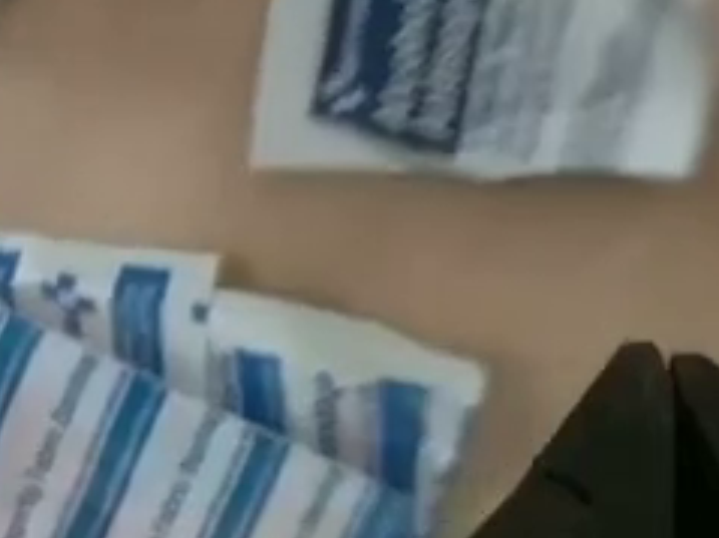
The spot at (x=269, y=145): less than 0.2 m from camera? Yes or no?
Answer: Yes
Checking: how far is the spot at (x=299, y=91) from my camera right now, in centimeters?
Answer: 11.6 cm
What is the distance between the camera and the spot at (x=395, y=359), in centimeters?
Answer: 12.0 cm
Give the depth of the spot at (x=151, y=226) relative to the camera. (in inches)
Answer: 4.9 in
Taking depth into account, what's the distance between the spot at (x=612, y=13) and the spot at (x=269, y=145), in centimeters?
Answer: 4.3 cm
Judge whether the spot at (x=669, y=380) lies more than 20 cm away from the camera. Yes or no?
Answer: No
